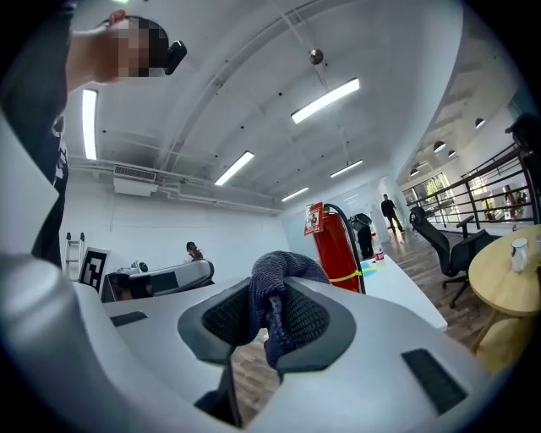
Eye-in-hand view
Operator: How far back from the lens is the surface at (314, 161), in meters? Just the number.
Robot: 4.725
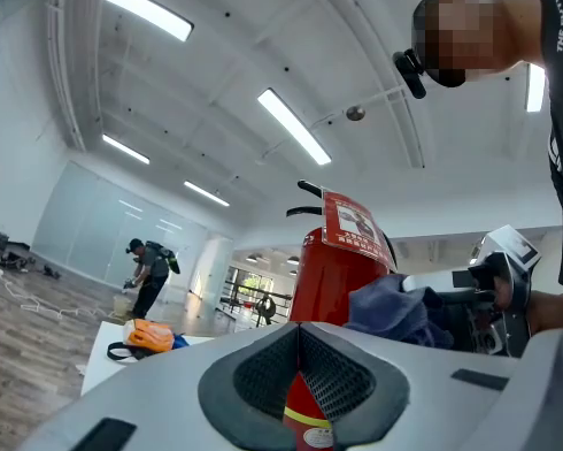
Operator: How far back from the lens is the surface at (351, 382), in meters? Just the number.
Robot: 0.059
